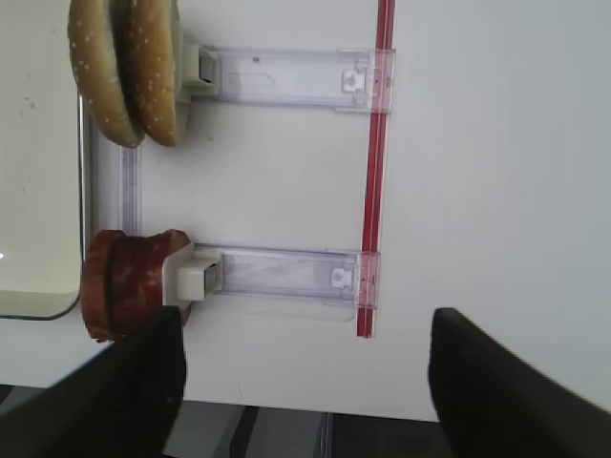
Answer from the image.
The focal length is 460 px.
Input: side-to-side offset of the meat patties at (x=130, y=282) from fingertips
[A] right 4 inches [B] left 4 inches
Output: [B]
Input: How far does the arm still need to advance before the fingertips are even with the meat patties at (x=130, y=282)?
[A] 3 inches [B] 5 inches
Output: [B]
